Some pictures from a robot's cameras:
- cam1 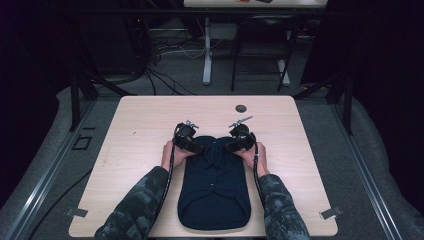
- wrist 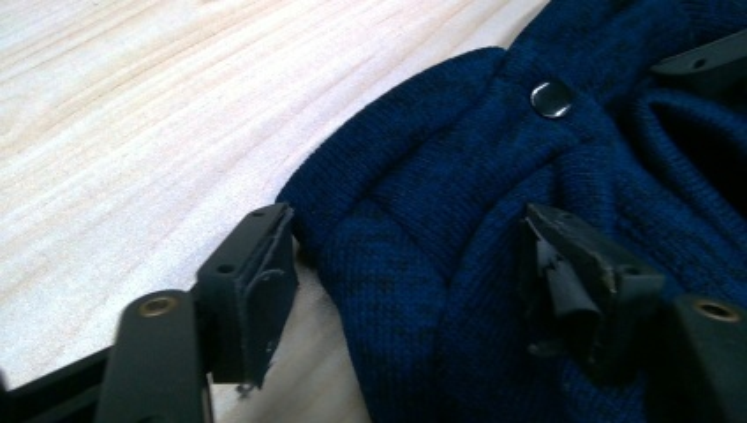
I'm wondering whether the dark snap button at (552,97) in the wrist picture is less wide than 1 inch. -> Yes
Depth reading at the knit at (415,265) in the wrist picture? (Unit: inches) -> 3.3
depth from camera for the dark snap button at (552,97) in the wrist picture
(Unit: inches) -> 4.0
